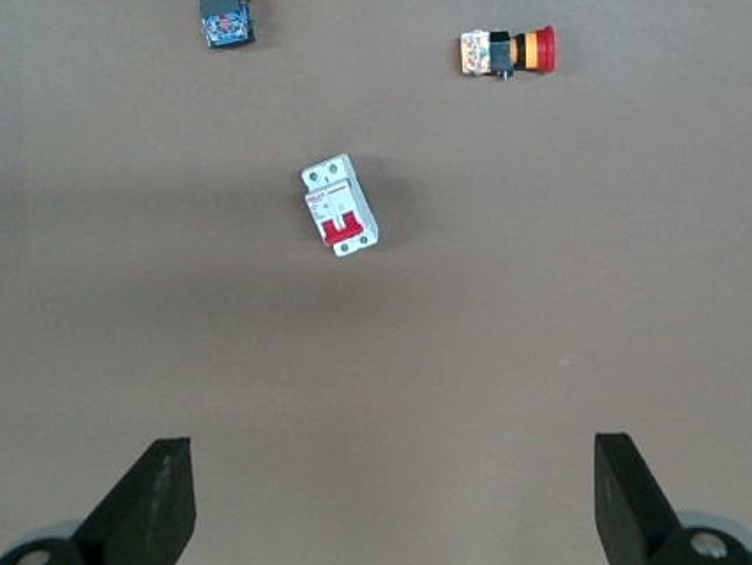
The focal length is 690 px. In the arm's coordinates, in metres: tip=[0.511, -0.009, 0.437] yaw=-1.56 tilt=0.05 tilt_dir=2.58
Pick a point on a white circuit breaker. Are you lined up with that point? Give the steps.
White circuit breaker: at (341, 214)
Going straight down, the gripper lands at: (433, 189)
Error right in the image ≈ -0.071 m
Error up in the image ≈ -0.010 m
Image right, in the arm's axes = (cos(yaw), sin(yaw)) = (cos(-1.56), sin(-1.56)) = (0.011, -1.000)
Image up, in the arm's axes = (-sin(yaw), cos(yaw)) = (1.000, 0.011)
Move = error right × image right + error up × image up = -0.071 × (0.011, -1.000) + (-0.010) × (1.000, 0.011) = (-0.011, 0.071) m
New position = tip + move = (0.511, -0.009) + (-0.011, 0.071) = (0.500, 0.062) m
Length of the move = √((-0.011)² + 0.071²) = 0.072 m
Lined up (within 0.02 m)? 0.072 ≥ 0.02, so no
